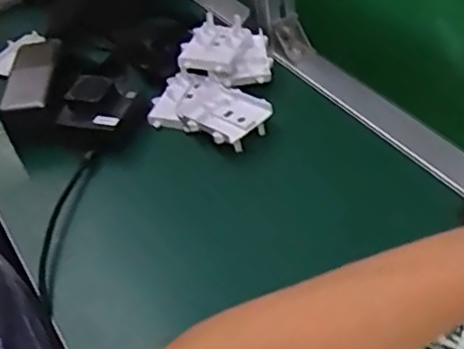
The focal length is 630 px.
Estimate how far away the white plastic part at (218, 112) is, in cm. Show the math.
Endpoints: (153, 100), (265, 132)
Actual size ≈ 12.3 cm
Size in the image = √((265 - 153)² + (132 - 100)²) = 116 px
Distance from the camera = focal length · actual size / size in the image = 630 · 12.3 / 116 = 66.8 cm
